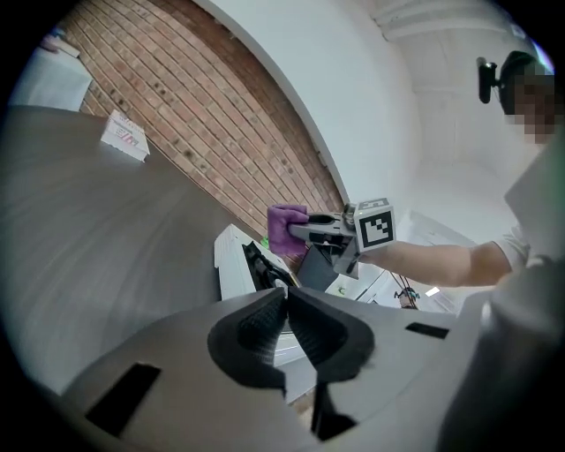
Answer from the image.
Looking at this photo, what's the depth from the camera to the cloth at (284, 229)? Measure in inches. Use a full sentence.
The z-distance from the camera to the cloth at (284, 229) is 10.3 inches.

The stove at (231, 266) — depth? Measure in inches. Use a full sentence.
The estimated depth of the stove at (231, 266) from the camera is 9.9 inches.

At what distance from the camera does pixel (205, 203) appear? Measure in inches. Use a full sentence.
The photo places pixel (205, 203) at a depth of 20.9 inches.

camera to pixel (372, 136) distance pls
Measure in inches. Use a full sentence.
Pixel (372, 136) has a depth from the camera of 31.1 inches.

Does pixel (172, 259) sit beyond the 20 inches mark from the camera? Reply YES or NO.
NO

